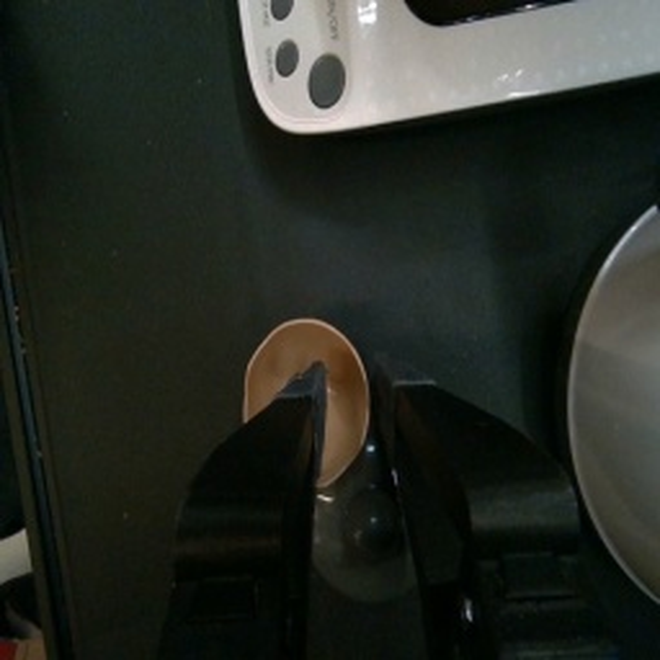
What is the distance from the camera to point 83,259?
17.0 centimetres

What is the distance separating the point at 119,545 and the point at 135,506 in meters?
0.01

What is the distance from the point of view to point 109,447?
0.17 m

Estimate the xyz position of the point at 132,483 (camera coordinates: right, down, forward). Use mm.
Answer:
(-84, 49, 169)

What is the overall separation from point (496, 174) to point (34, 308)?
0.19 meters

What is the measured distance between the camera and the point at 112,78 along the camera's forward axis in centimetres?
16.8

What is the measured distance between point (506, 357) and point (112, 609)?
0.590ft

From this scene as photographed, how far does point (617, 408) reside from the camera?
0.14 m

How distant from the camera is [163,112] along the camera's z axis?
0.17 meters

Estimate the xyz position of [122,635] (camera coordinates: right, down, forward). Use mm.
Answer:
(-89, 98, 171)

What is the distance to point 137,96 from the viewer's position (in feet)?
0.55

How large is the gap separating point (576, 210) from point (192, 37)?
6.24 inches

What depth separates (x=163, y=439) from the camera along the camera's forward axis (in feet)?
0.55

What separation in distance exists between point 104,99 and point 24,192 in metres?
0.05

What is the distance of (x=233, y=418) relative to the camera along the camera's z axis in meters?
0.16

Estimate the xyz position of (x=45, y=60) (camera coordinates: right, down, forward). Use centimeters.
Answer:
(-12.3, -8.6, 17.1)

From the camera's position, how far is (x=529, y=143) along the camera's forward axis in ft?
0.49

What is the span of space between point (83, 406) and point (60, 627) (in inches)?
3.09
